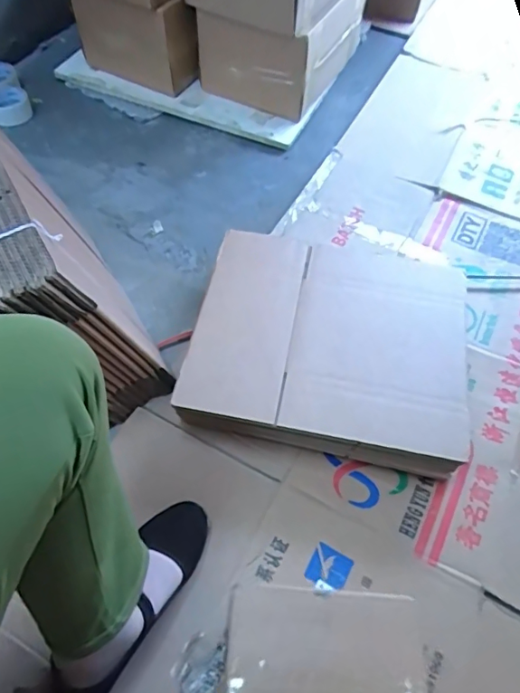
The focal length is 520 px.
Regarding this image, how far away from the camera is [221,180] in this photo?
1.06 meters

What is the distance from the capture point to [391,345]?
29.41 inches

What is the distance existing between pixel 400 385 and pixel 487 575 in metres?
0.26

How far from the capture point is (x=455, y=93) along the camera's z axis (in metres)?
1.23

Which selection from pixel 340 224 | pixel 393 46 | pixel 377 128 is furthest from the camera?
pixel 393 46

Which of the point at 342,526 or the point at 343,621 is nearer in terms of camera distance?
the point at 343,621

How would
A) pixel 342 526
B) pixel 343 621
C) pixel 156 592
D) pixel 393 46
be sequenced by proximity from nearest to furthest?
pixel 343 621, pixel 156 592, pixel 342 526, pixel 393 46

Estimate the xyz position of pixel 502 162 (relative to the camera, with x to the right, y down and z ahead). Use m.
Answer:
(0.535, -0.406, 1.118)

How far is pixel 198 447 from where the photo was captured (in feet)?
2.45

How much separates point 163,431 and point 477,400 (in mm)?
479

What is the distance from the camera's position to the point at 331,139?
1.13 m

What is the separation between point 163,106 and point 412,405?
907 millimetres

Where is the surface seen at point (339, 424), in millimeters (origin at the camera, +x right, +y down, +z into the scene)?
(106, 104, 683)

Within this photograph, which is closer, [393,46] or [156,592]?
[156,592]

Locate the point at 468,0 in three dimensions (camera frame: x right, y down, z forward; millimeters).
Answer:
(639, -1059, 1544)

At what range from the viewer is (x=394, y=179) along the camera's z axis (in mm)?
1062

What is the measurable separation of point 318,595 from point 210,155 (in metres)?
0.93

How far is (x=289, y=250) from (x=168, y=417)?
32.8 centimetres

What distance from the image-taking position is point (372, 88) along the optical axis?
49.29 inches

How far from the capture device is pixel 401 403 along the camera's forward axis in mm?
696

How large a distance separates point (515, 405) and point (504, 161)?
2.029 ft

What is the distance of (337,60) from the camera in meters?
1.23

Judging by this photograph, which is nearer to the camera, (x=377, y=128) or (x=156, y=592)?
(x=156, y=592)
